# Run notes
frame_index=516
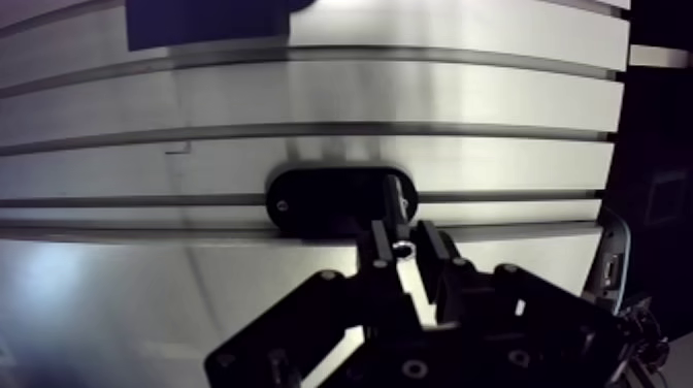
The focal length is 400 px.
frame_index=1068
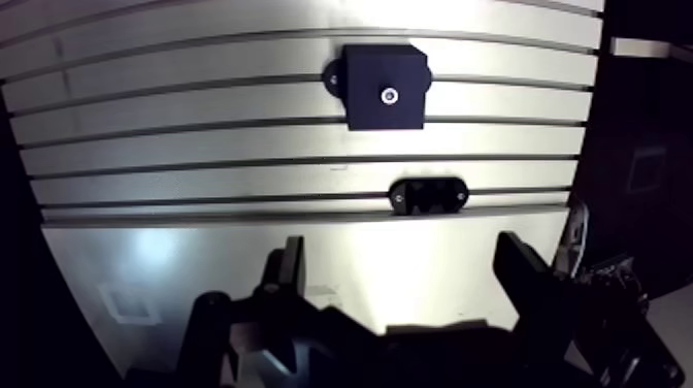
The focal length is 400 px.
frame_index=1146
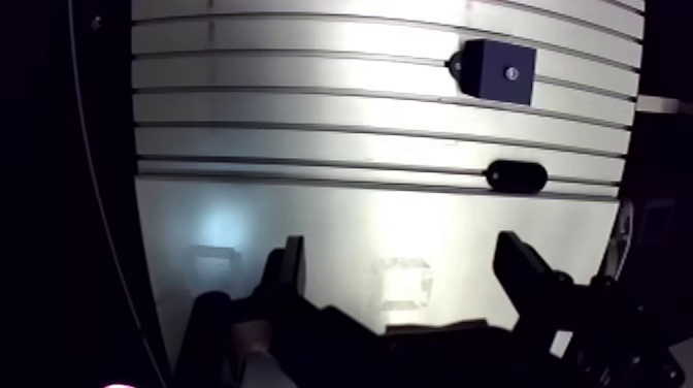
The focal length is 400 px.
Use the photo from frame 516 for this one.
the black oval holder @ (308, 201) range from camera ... 26.5 cm
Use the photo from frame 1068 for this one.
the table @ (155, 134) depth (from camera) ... 44.2 cm
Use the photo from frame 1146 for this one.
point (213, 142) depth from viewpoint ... 53.6 cm
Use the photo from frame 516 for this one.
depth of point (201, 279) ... 29.3 cm
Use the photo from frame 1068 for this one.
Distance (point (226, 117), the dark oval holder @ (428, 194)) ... 25.9 cm
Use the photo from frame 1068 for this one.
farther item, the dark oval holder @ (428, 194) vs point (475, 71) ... the dark oval holder @ (428, 194)
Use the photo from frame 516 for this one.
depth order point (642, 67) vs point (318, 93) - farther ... point (642, 67)
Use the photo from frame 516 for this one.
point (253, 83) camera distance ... 24.3 cm
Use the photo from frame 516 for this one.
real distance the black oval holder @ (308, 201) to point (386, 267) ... 13.6 cm
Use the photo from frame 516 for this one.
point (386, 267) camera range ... 13.5 cm
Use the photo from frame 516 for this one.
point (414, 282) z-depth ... 29.3 cm
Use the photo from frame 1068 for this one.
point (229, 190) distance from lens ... 48.4 cm
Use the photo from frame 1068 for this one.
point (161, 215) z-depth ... 49.9 cm
